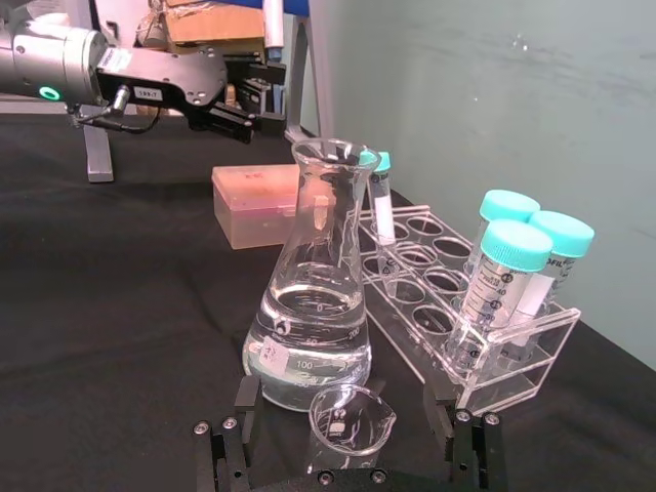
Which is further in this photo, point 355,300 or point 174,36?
point 174,36

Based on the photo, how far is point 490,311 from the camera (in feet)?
0.739

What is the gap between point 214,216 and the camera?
1.445 feet

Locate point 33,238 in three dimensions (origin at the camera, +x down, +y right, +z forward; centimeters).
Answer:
(-0.8, -26.6, 36.3)

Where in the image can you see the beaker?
(351, 424)

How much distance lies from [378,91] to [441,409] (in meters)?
1.155

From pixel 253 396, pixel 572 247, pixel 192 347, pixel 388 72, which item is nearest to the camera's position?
pixel 253 396

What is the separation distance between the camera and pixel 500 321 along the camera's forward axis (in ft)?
0.743

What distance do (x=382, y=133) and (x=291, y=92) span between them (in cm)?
56.0

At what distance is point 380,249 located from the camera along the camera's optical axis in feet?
1.060

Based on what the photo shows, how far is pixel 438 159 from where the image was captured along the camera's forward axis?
99.8cm

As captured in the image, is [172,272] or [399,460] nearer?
[399,460]

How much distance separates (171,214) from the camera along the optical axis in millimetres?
431

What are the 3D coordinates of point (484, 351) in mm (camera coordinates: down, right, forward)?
(57, 86, 219)

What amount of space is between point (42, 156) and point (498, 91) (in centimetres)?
80.1

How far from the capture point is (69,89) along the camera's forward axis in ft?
1.015

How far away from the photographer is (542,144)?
74.7 centimetres

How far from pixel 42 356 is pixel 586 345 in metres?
0.406
